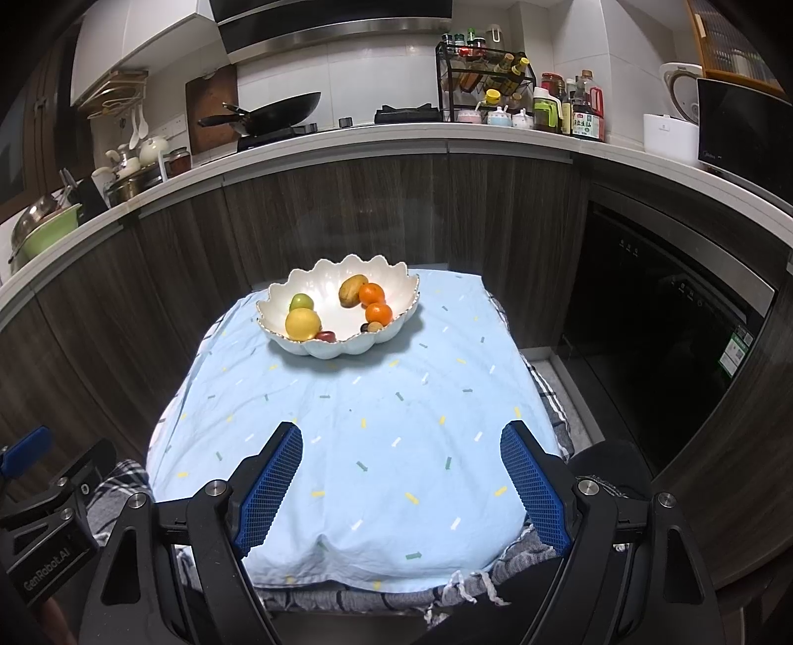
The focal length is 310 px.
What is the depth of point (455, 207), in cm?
72.7
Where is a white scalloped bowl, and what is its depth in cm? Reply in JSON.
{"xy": [323, 281], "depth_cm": 60.3}
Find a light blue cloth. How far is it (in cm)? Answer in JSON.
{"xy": [400, 495], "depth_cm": 28.5}
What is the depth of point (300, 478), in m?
0.30
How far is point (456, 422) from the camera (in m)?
0.36
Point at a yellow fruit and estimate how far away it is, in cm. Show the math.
Pixel: (304, 325)
Opposite edges: (285, 327), (320, 320)
Size in the image = √((320 - 285)² + (327 - 320)²) = 36 px
Actual size ≈ 5.9 cm
Depth = focal length · actual size / size in the image = 310 · 5.9 / 36 = 50.8 cm
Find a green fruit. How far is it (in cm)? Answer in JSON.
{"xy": [301, 301], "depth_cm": 52.5}
